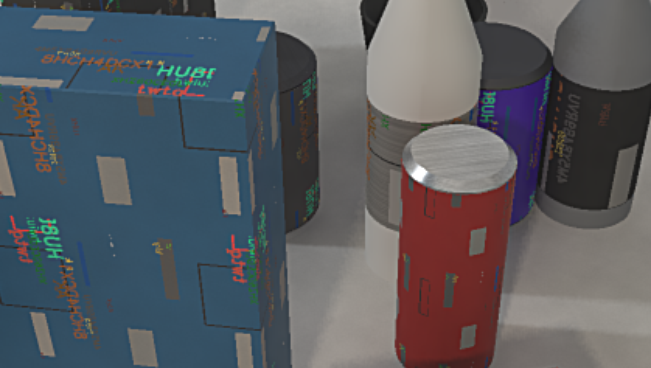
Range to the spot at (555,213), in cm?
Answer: 65.3 cm
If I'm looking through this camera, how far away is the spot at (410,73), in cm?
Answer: 52.6 cm
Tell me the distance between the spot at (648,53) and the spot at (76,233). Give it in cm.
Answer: 33.3 cm
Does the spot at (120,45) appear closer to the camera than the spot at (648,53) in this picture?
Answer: yes
